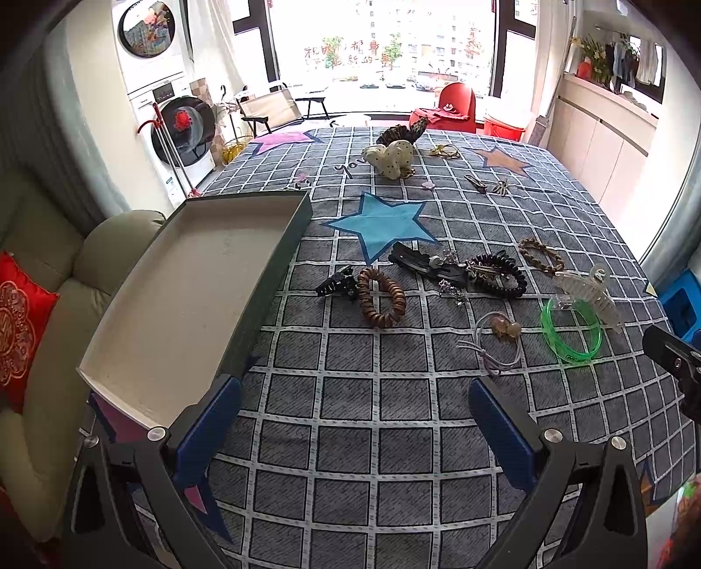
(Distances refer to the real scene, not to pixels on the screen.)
Query: So how far is the spot at pixel (430, 87) from the spot at pixel (255, 263)? A rough figure will do. Say it as you would aloud.
Result: two thousand two hundred ten millimetres
Query: Of the spot at pixel (430, 87) and the spot at pixel (162, 141), which sits deeper in the scene?
Result: the spot at pixel (430, 87)
Query: How far into the scene is the spot at pixel (391, 476), counting from the camera? A rough figure will do. Say it as you would aloud.
Result: one hundred fifty-five millimetres
Query: I want the one farther from the camera, the spot at pixel (461, 383) or the spot at pixel (255, 263).
Result: the spot at pixel (255, 263)
